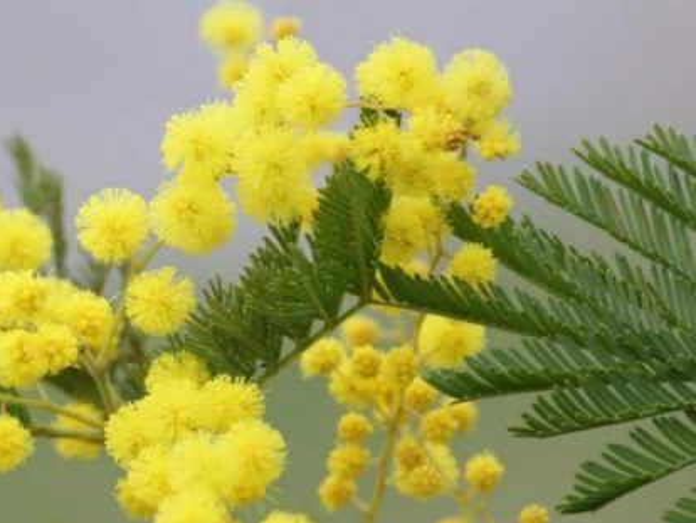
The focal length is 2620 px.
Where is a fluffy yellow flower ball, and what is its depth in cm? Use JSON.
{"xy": [192, 214], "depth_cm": 30.2}
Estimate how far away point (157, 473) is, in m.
0.281
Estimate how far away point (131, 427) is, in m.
0.292
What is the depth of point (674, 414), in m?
0.286
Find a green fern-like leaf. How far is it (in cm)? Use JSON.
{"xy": [293, 285], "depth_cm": 29.8}
